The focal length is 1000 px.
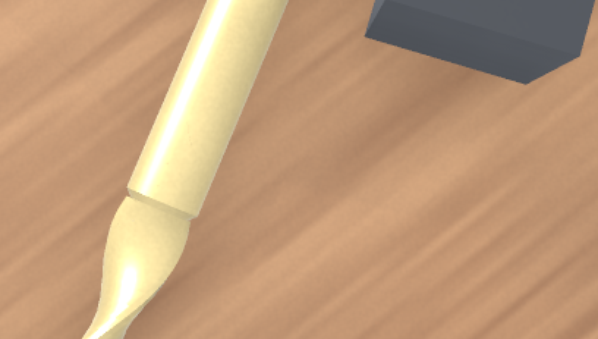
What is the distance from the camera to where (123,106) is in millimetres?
175

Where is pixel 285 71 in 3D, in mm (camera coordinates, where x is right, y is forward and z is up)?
(-2, 176, 17)

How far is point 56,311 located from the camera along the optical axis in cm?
17.2

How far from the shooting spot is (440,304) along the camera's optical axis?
17.5cm

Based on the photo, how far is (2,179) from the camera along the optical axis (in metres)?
0.173

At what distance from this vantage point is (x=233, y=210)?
175 millimetres

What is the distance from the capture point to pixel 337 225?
175 millimetres

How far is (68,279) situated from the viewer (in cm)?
17.3

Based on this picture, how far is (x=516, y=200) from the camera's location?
0.177 m

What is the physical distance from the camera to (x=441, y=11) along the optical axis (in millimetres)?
148
